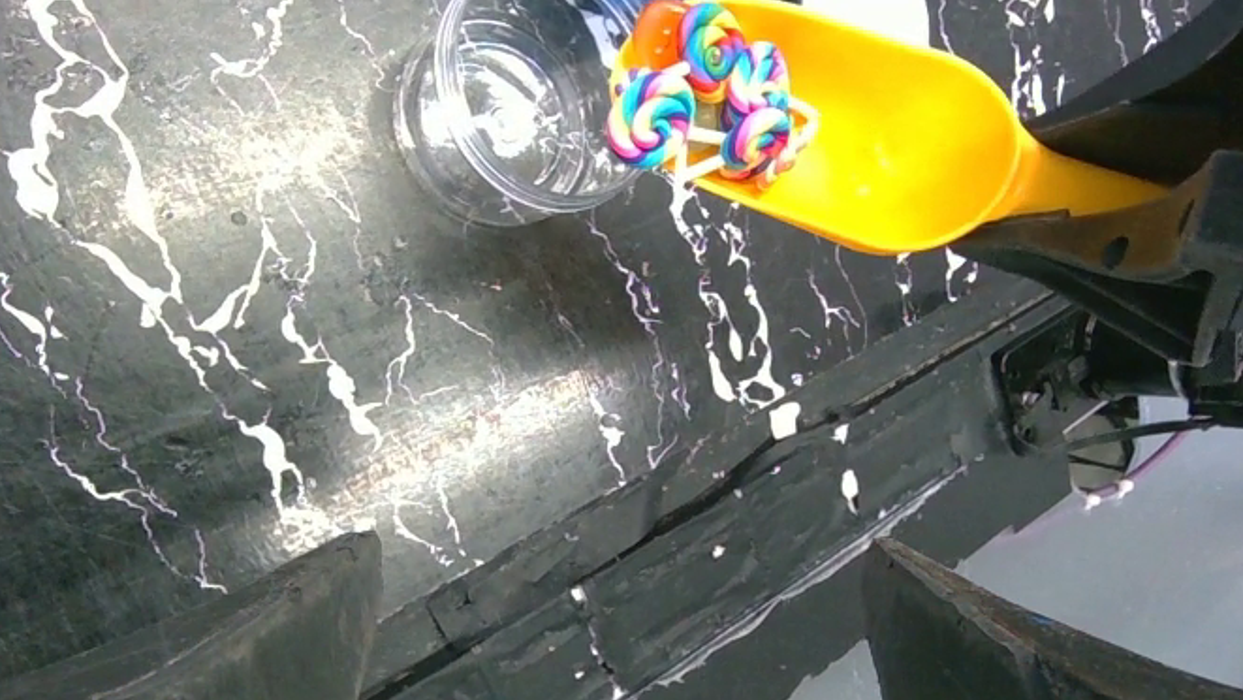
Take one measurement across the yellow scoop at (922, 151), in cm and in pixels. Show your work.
Actual size ≈ 5.8 cm
Opposite edges: (891, 252), (952, 54)
Apparent size = sqrt((952 - 891)^2 + (252 - 54)^2) = 207 px
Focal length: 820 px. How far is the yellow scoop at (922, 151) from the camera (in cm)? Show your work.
Depth = focal length * actual size / apparent size = 820 * 5.8 / 207 = 23.0 cm
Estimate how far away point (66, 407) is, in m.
0.262
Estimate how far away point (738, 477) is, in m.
0.409
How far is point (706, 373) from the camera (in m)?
0.386
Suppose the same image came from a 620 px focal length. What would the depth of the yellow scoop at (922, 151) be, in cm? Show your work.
Depth = focal length * actual size / apparent size = 620 * 5.8 / 207 = 17.4 cm
